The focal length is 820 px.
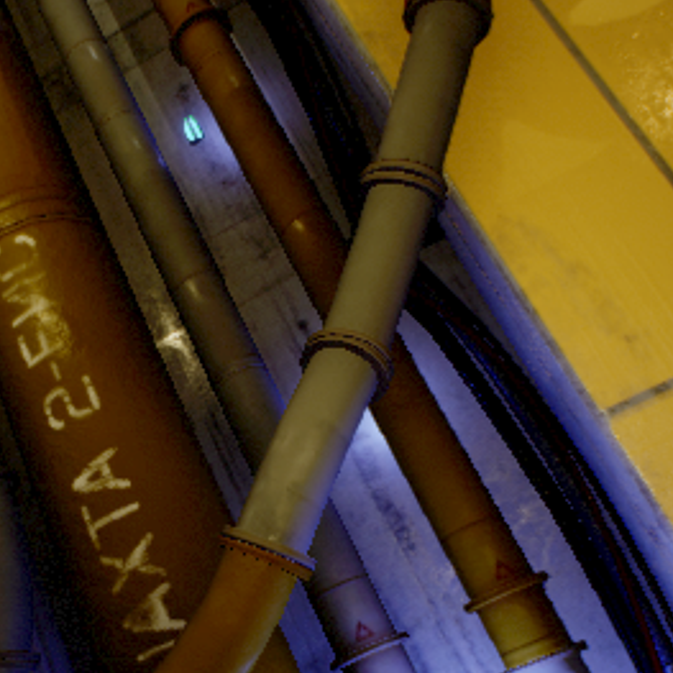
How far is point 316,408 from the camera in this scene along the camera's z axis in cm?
273

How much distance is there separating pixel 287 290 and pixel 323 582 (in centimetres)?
150

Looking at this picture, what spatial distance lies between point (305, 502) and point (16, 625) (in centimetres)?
132

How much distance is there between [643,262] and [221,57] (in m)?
2.09

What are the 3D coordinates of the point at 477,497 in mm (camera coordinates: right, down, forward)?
(504, 621, 3183)

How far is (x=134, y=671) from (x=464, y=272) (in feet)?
7.48

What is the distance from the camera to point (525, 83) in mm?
3746

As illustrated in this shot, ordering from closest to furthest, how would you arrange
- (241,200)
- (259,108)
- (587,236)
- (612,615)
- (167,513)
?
(167,513), (612,615), (587,236), (259,108), (241,200)

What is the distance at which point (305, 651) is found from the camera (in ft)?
11.2

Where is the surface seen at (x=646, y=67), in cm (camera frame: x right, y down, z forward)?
(114, -100, 369)

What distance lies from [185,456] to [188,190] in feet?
5.40

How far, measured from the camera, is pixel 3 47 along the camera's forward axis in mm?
4145

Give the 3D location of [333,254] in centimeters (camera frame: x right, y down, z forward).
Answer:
(-4, -32, 362)

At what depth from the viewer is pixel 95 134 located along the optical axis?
4178 millimetres

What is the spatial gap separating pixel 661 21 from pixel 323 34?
1524 mm

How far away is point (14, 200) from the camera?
3.61 metres

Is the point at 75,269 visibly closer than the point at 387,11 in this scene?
Yes

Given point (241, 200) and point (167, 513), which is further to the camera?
point (241, 200)

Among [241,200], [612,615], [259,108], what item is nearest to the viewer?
[612,615]

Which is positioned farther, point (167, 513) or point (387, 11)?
point (387, 11)

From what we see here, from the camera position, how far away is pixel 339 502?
143 inches

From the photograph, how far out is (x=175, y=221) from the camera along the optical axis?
12.5 ft

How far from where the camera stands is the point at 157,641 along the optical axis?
2.78m
